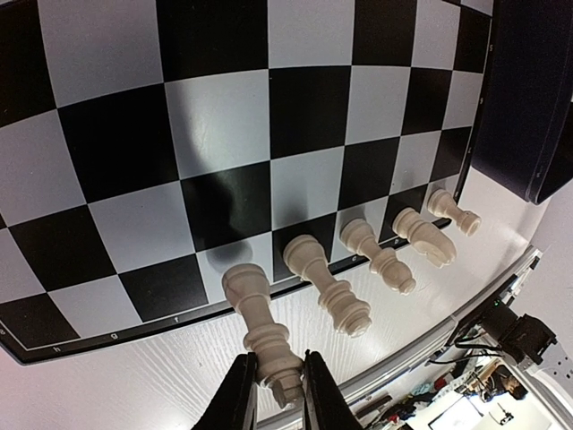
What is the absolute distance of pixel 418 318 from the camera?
1.073 ft

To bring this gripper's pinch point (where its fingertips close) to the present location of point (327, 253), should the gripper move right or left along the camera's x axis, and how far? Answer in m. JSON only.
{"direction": "right", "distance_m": 0.024}

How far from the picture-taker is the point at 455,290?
1.123ft

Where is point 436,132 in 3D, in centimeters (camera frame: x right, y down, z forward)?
(8.0, -3.9, 13.6)

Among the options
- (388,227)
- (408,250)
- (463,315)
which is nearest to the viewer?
(388,227)

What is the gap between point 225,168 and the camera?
99 mm

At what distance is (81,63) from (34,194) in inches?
1.68

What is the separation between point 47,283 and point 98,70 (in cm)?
7.9

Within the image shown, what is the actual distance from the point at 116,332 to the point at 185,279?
0.146ft

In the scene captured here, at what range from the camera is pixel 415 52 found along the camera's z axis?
10.5 centimetres

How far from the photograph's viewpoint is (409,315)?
0.996 ft

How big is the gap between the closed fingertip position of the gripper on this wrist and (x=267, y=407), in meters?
0.248

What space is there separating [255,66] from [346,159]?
54mm

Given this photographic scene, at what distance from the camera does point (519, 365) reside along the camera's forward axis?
35.4 cm

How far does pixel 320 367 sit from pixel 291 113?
0.264ft

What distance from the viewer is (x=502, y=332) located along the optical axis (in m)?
0.401

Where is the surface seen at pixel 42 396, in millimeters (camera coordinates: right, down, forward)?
(-163, 129, 139)

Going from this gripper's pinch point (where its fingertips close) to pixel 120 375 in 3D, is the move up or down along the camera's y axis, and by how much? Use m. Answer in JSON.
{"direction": "down", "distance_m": 0.053}

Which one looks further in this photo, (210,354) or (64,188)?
(210,354)

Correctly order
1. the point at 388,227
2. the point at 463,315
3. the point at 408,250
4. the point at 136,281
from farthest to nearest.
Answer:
the point at 463,315, the point at 408,250, the point at 388,227, the point at 136,281

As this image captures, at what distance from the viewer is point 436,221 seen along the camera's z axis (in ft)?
0.605

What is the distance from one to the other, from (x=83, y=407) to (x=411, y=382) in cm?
59.2

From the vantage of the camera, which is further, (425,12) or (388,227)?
(388,227)

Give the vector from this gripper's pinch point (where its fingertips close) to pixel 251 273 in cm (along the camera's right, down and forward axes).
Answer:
(-1.0, -2.8, 2.5)

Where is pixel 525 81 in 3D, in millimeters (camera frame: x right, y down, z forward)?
(150, -78, 131)

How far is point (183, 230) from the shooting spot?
0.345 ft
